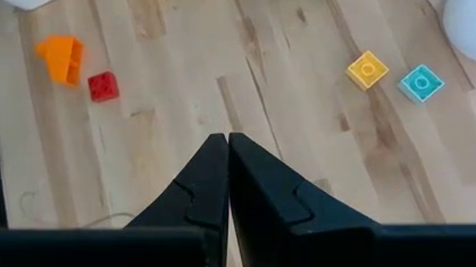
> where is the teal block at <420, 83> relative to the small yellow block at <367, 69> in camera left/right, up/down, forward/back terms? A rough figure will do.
5 cm to the right, 2 cm down and 1 cm back
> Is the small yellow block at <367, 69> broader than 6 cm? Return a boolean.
false
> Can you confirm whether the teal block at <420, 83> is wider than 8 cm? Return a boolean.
false
